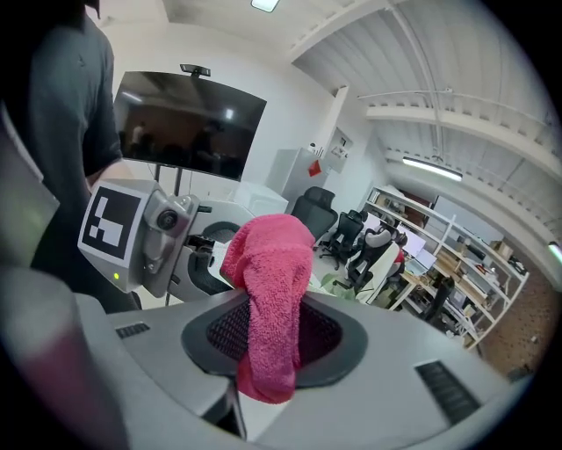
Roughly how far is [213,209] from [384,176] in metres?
4.134

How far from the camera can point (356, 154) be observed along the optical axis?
6.553 ft

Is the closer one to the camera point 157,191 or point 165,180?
point 157,191

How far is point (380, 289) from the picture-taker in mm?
1212

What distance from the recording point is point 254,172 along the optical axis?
5.604 feet

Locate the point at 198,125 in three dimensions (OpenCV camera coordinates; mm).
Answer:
(-572, -723, 763)

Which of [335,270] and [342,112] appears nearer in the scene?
[342,112]

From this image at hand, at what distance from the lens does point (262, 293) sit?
76 mm

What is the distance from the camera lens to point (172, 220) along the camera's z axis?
9.3cm

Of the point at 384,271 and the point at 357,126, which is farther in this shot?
the point at 357,126

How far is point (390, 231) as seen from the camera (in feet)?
3.769

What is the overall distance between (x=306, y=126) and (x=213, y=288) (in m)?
2.170

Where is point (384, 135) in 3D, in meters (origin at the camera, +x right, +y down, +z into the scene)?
(2.263, -1.838, 2.027)

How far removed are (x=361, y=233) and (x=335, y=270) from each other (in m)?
0.847

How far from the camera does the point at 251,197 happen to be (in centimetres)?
85.8

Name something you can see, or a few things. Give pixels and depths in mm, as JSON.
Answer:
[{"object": "cloth", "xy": [273, 281], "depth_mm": 80}]

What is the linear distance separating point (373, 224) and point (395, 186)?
2489 millimetres

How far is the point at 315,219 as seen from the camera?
50.79 inches
